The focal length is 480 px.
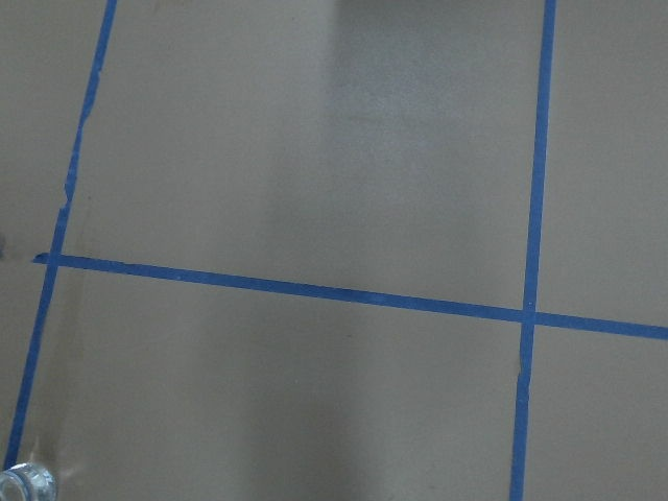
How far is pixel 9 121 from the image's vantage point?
44.1 cm

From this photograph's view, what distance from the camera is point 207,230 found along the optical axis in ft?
1.361

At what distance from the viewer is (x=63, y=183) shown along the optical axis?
0.429 m

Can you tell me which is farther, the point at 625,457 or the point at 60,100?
the point at 60,100

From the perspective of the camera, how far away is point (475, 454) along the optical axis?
1.231 feet

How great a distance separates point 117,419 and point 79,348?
0.222 ft

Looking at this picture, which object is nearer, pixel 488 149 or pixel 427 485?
pixel 427 485

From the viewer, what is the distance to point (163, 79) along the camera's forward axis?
1.439 feet

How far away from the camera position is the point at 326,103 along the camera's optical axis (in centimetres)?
42.6

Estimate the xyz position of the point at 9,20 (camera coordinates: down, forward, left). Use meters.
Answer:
(-0.218, 0.457, 0.311)

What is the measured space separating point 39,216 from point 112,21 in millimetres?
194

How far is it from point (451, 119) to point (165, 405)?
340 mm

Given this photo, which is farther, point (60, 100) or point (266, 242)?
point (60, 100)

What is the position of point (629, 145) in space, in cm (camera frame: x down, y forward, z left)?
(-8.7, 40.5, -24.8)

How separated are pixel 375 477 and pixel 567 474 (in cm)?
14.7

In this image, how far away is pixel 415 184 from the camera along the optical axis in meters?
0.411

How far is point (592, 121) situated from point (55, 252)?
47.5 centimetres

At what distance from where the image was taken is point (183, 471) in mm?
385

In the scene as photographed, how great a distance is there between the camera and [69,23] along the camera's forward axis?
0.453 m

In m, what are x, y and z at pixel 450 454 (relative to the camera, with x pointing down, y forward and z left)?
(0.160, 0.376, -0.090)

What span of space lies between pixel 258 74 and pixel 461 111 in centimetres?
18.3
